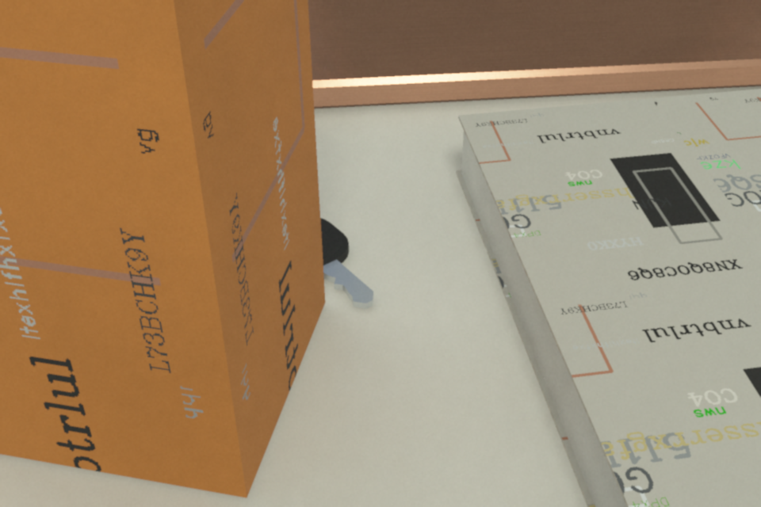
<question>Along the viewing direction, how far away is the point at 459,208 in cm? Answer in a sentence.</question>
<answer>I'd estimate 32.1 centimeters.</answer>
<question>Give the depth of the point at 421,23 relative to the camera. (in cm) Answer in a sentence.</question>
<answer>It's 40.4 centimeters away.</answer>
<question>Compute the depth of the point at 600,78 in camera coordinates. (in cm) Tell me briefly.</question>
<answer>Somewhere near 37.3 centimeters.</answer>
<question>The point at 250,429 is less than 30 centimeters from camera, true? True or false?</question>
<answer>True.</answer>
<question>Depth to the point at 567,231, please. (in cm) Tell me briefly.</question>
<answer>About 27.2 centimeters from the camera.</answer>
